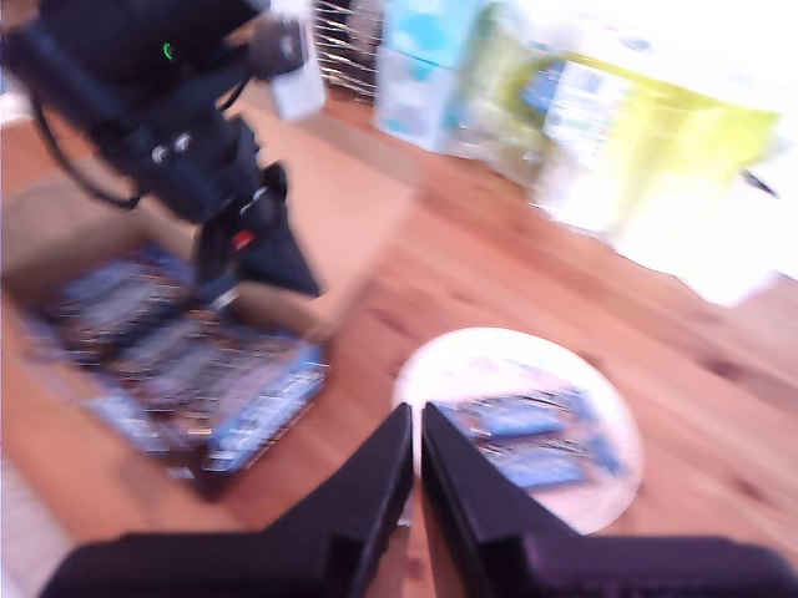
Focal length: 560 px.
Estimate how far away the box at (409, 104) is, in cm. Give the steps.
Actual span ≈ 11.8 cm
Edges: (398, 137), (424, 61)
Span in the image = √((424 - 398)² + (137 - 61)²) = 80 px
Depth = focal length × actual span / span in the image = 560 × 11.8 / 80 = 82.6 cm
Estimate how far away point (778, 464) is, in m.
0.510
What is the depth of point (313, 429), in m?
0.482
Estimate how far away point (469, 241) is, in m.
0.685
